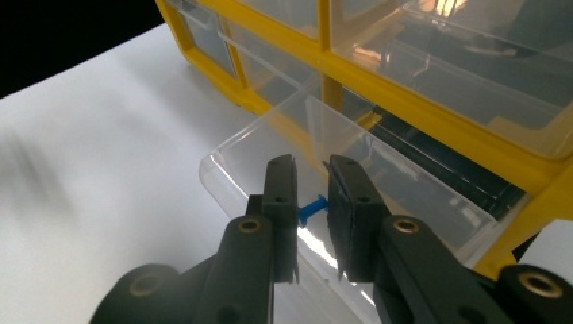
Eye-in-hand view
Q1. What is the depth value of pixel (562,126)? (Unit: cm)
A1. The camera is separated from pixel (562,126) by 9.6 centimetres.

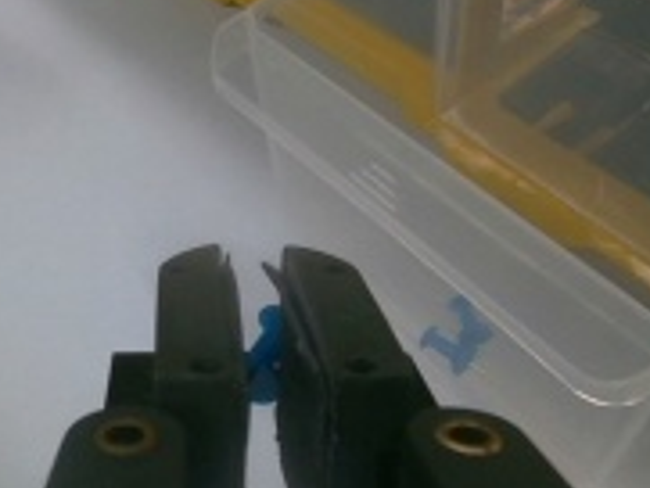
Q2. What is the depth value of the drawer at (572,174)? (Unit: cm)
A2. The camera is separated from the drawer at (572,174) by 24.3 centimetres.

